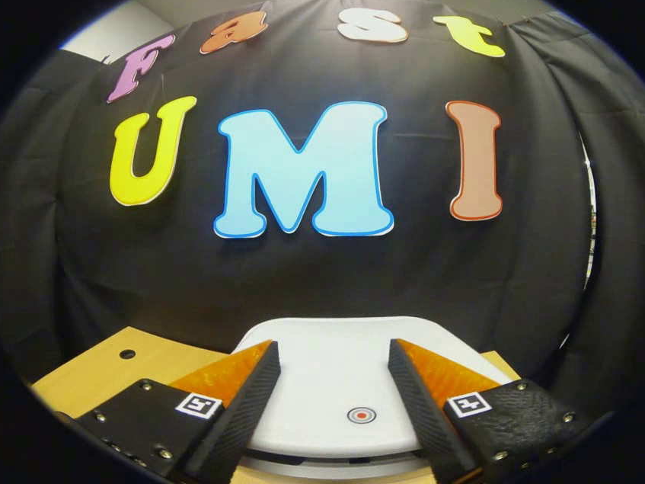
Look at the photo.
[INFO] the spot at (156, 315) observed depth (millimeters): 538
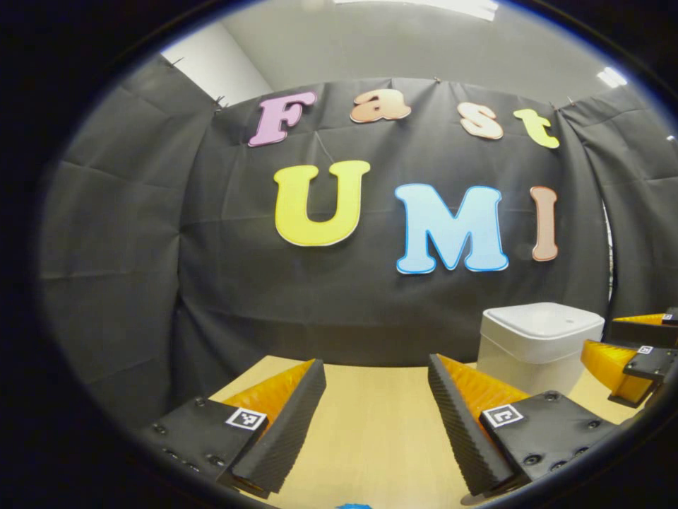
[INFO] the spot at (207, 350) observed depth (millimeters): 829
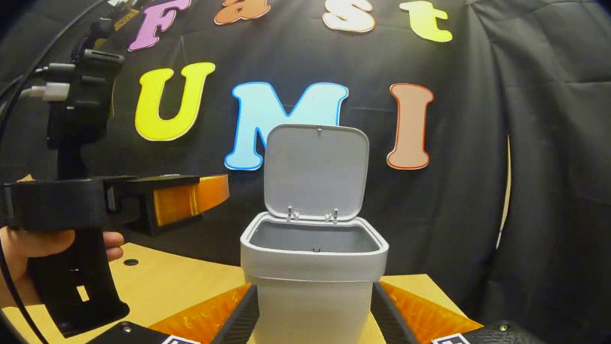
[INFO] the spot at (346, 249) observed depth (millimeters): 464
